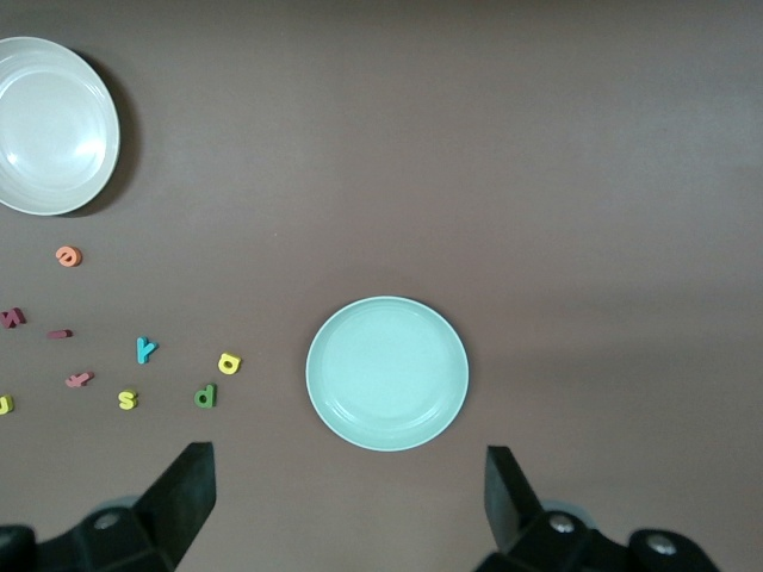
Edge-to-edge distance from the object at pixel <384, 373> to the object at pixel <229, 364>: 3.6 inches
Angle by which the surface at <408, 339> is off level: 3°
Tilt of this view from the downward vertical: 10°
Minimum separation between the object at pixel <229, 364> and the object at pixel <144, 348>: 3.3 inches
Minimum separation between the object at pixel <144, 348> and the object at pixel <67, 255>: 4.7 inches
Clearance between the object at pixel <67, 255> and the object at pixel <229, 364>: 8.4 inches
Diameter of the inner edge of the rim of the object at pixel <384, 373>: 7.4 inches
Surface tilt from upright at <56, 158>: 90°
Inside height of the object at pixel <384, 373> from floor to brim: 0.7 inches
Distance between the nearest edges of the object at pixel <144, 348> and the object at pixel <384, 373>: 7.9 inches
